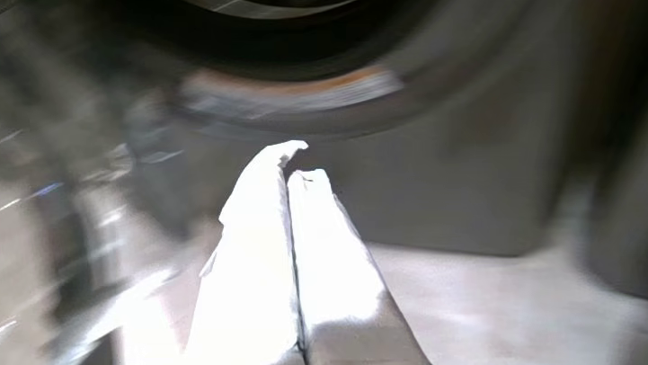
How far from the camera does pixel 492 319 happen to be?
0.826m

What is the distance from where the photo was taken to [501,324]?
2.695 feet

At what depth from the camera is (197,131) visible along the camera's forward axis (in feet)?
2.268

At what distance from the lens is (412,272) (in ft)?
2.884

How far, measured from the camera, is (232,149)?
698mm

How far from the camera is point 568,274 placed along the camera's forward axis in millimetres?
842

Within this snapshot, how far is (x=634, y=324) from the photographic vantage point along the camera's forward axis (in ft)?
2.602
